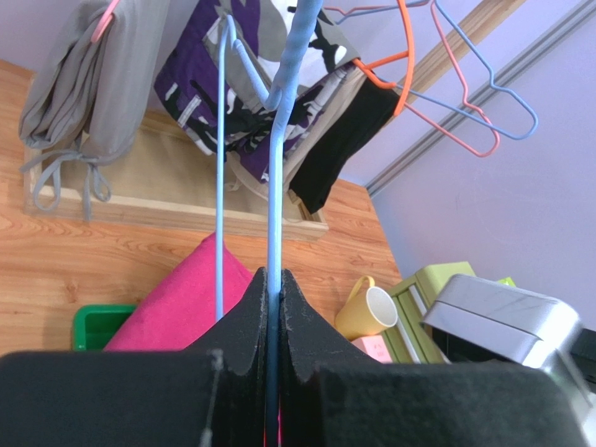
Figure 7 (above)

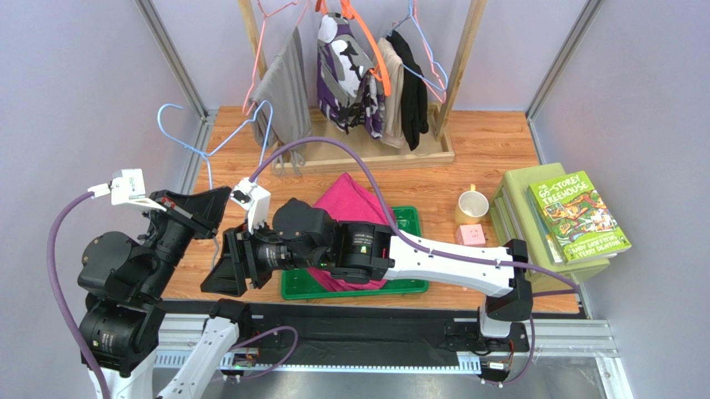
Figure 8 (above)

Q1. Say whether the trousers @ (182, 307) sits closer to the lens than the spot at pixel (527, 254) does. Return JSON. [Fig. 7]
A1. {"estimate": true}

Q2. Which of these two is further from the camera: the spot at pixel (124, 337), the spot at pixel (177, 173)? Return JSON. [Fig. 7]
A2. {"estimate": "spot at pixel (177, 173)"}

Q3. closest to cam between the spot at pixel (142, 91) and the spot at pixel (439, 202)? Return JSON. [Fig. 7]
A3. {"estimate": "spot at pixel (142, 91)"}

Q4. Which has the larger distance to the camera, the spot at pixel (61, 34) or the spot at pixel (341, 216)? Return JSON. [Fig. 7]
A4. {"estimate": "spot at pixel (341, 216)"}

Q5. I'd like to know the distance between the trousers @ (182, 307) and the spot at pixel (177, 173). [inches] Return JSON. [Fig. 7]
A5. {"estimate_in": 13.4}

